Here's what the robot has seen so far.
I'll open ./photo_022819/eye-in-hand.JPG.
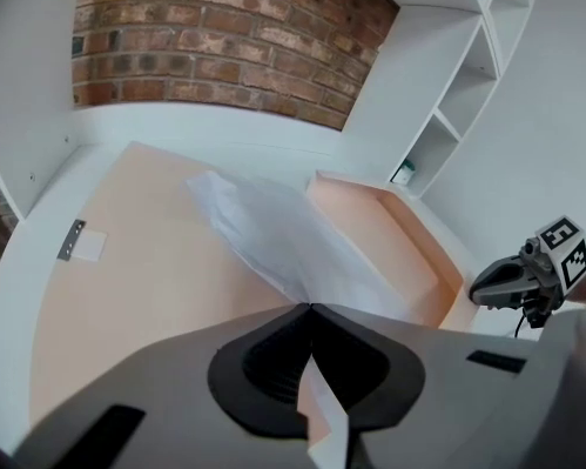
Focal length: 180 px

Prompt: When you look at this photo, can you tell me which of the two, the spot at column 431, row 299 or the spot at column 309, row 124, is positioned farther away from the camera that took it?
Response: the spot at column 309, row 124

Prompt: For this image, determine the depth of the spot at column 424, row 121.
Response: 26.3 centimeters

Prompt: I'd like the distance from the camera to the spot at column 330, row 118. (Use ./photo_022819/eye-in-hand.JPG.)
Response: 50.9 centimeters

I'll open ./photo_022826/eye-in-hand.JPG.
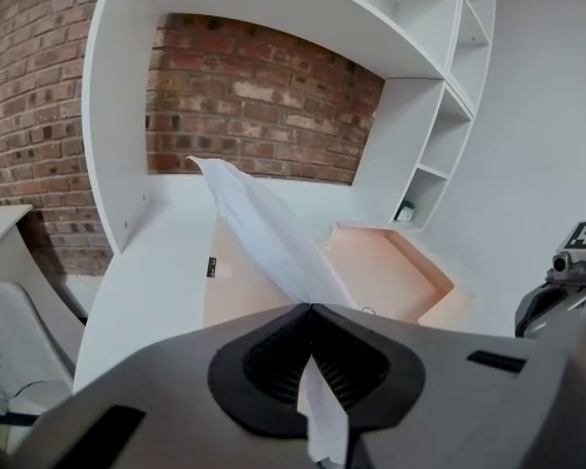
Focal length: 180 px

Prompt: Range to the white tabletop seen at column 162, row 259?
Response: 30.7 centimeters

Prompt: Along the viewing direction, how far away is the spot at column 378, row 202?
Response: 54.5 centimeters

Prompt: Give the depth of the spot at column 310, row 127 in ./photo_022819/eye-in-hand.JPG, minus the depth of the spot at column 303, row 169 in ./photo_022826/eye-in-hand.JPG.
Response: -20.2 centimeters

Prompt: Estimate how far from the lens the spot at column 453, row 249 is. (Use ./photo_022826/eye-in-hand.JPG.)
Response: 53.6 centimeters

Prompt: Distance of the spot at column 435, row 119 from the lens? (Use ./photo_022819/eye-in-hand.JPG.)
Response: 30.1 centimeters

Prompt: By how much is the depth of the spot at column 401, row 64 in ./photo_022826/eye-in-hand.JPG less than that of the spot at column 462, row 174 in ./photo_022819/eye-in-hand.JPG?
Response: 11.2 centimeters

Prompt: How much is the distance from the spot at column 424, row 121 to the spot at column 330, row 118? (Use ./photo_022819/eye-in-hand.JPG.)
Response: 32.8 centimeters

